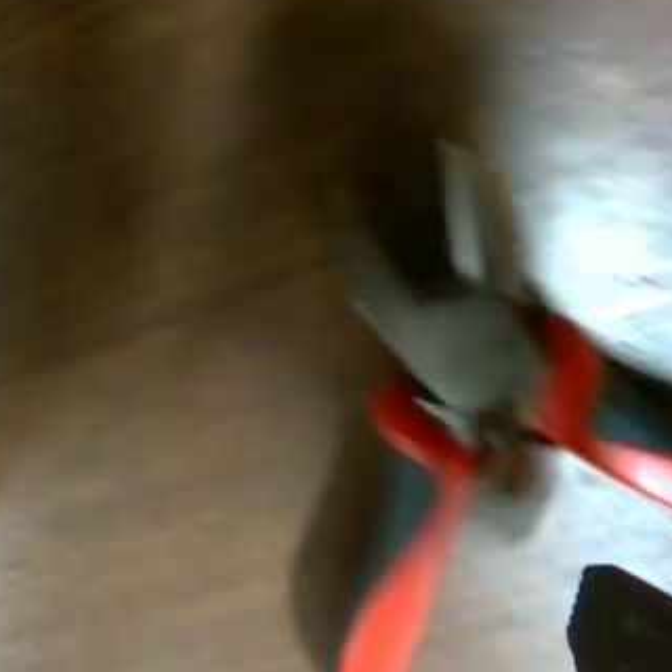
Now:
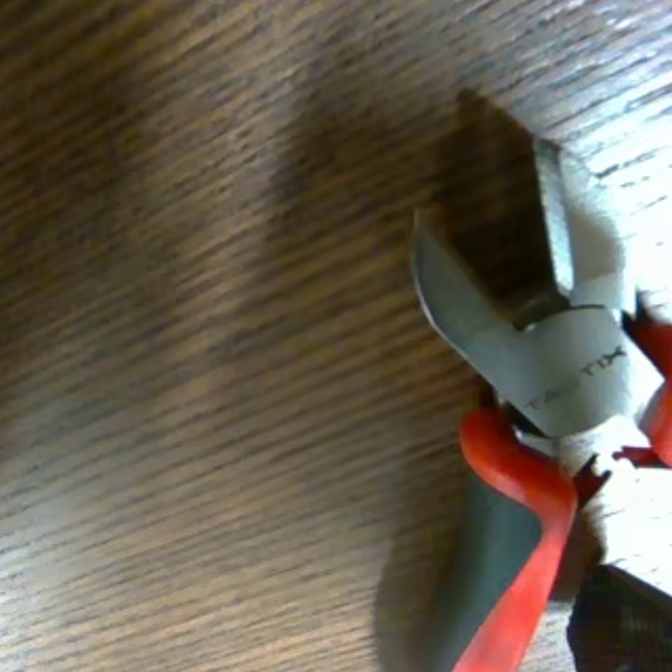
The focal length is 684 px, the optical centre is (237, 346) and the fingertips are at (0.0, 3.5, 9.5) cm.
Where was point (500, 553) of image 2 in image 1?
[403, 511]
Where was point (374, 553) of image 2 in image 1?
[297, 514]
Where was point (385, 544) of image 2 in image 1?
[307, 506]
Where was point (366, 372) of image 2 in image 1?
[295, 342]
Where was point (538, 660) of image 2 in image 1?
[441, 627]
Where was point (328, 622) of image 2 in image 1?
[253, 580]
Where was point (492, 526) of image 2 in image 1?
[399, 487]
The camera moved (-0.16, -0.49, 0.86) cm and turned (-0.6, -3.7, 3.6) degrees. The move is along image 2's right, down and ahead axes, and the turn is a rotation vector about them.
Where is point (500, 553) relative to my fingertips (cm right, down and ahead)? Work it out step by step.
In image 1: (403, 511)
Lens distortion: small
With the camera's turn undone = (403, 511) rotated by (0.6, 3.7, -3.6) degrees = (460, 494)
Disparity in y = 494 - 553 = -59 px
Pixels from centre = 494 - 346 = 148 px
Depth = (focal length · move down - pixels from centre · move ahead) / disparity = (684 · (-0.49) - 148 · 0.86) / (-59) = (-335.16 - 127.28) / (-59) = -462.44 / (-59) = 7.8 cm
Right of the camera = (x - centre x) · depth / focal length = (500 - 237) · 7.8 / 684 = 3.0 cm
Down from the camera = (y - centre y) · depth / focal length = (553 - 346) · 7.8 / 684 = 2.4 cm
Offset = (right, down, depth) - fingertips = (3.0, 2.4, 7.8) - (0.0, 3.5, 9.5) = (3.0, -1.1, -1.7) cm
Would the fingertips close on that exact spot? maybe
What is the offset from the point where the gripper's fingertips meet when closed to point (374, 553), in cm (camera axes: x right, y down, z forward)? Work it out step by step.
In image 1: (297, 514)
Lens distortion: small
With the camera's turn undone = (297, 514) rotated by (0.6, 3.7, -3.6) degrees = (352, 502)
Disparity in y = 502 - 553 = -51 px
Pixels from centre = 502 - 346 = 156 px
Depth = (focal length · move down - pixels from centre · move ahead) / disparity = (684 · (-0.49) - 156 · 0.86) / (-51) = (-335.16 - 134.16) / (-51) = -469.32 / (-51) = 9.2 cm
Right of the camera = (x - centre x) · depth / focal length = (374 - 237) · 9.2 / 684 = 1.8 cm
Down from the camera = (y - centre y) · depth / focal length = (553 - 346) · 9.2 / 684 = 2.8 cm
Offset = (right, down, depth) - fingertips = (1.8, 2.8, 9.2) - (0.0, 3.5, 9.5) = (1.8, -0.7, -0.3) cm
Would the fingertips close on that exact spot? yes
